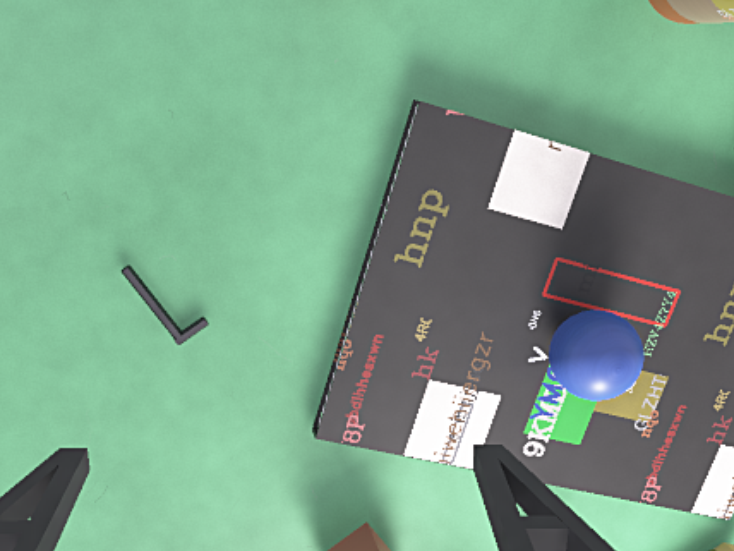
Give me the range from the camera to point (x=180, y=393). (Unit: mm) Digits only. 406
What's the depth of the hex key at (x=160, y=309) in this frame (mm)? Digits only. 389
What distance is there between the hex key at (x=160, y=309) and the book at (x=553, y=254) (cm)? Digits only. 18.7
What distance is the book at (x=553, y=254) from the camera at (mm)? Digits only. 418
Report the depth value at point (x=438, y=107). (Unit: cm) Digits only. 38.7
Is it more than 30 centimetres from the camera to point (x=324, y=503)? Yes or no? yes
